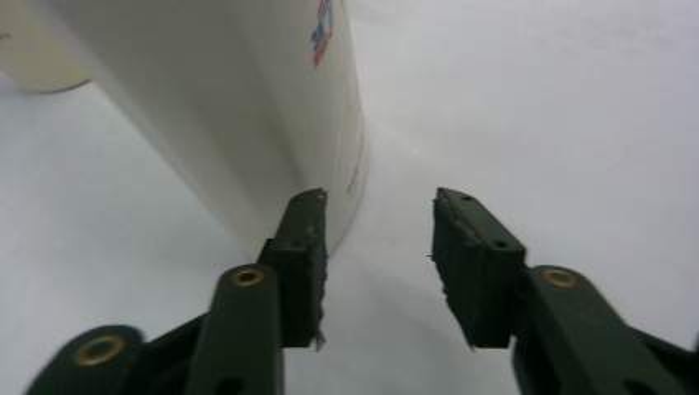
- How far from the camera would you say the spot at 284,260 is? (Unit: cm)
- It's 7.1 cm away.
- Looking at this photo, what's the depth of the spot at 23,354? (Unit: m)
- About 0.147 m.
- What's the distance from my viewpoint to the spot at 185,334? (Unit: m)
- It's roughly 0.064 m from the lens.
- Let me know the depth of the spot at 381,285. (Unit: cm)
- I'd say 14.4 cm.
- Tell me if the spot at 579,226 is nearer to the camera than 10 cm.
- no
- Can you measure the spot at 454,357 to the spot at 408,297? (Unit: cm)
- They're about 2.7 cm apart.
